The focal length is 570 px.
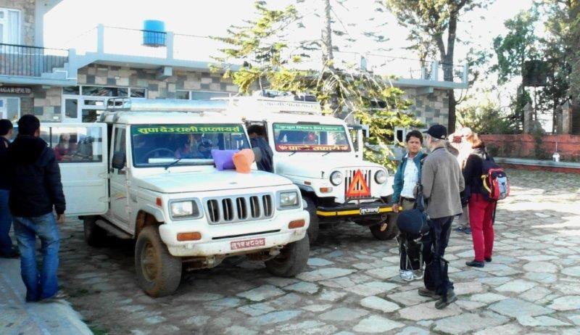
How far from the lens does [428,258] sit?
5590 millimetres

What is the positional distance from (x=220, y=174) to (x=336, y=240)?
9.79 ft

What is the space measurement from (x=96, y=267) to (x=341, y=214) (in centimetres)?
322

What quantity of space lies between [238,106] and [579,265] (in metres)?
5.72

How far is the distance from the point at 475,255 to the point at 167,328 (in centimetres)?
391

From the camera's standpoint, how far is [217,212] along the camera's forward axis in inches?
219

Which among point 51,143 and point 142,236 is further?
point 51,143

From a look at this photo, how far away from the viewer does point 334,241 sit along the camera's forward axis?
8586 millimetres

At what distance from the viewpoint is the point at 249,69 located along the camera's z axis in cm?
1375

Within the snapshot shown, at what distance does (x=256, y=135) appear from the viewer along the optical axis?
863cm

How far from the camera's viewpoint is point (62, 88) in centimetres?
1880

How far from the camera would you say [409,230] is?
5434 millimetres

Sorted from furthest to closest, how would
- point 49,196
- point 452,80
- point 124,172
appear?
point 452,80 → point 124,172 → point 49,196

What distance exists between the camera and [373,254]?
7.72 meters

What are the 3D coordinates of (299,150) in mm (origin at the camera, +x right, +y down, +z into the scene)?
(154, -268, 9047)

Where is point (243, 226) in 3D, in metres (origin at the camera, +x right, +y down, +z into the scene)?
(-0.45, 0.58, 5.64)

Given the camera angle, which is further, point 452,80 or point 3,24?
point 452,80

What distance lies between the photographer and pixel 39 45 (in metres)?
18.4

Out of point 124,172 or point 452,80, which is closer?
point 124,172

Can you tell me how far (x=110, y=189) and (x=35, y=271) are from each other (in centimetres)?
184

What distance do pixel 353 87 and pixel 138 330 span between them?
29.6 ft

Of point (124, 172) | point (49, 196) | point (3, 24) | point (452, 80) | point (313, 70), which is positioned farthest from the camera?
point (452, 80)

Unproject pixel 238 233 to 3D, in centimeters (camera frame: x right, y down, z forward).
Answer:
(-50, 64, 559)
